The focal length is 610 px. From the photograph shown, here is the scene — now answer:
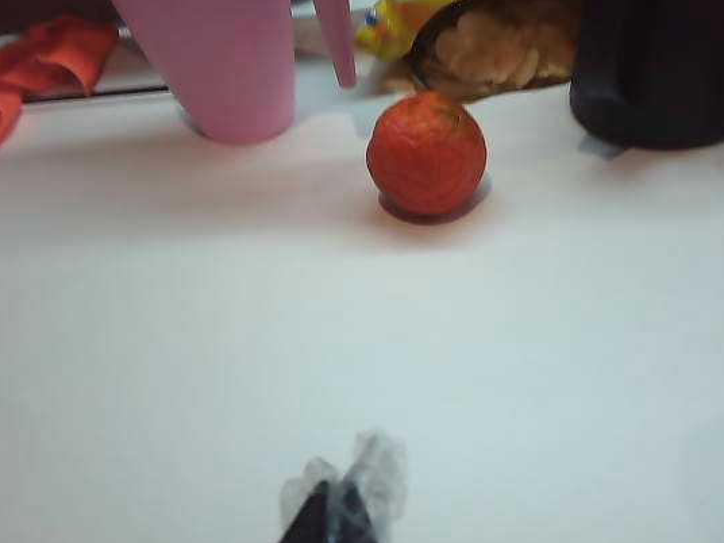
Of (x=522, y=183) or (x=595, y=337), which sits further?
(x=522, y=183)

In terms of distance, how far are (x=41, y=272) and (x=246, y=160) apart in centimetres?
16.6

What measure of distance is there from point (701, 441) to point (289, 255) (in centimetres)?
25.2

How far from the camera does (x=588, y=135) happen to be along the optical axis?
432 mm

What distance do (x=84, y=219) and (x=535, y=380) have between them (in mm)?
353

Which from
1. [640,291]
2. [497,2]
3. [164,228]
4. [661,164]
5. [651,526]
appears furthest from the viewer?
[497,2]

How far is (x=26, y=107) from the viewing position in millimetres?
636

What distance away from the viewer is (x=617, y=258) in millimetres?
344

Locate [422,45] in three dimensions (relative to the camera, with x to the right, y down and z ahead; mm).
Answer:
(51, -192, 514)

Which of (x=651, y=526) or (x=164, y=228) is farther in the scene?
(x=164, y=228)

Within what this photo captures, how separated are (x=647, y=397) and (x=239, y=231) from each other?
0.902ft

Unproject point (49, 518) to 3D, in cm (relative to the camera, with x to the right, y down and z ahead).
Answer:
(-14.5, 11.4, 29.7)

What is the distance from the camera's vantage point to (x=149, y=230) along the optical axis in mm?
448

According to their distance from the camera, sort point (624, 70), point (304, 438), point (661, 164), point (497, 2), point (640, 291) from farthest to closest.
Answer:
point (497, 2), point (661, 164), point (624, 70), point (640, 291), point (304, 438)

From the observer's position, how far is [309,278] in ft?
1.247

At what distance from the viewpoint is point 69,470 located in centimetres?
31.4

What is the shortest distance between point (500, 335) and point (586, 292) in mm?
55

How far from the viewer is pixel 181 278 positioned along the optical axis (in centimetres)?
40.3

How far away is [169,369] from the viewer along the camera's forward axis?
34.9cm

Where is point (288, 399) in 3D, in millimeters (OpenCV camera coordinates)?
(-37, 65, 319)

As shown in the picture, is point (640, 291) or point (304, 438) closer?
point (304, 438)

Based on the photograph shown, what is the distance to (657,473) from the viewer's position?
25.5cm

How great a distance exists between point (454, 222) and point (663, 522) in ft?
0.685
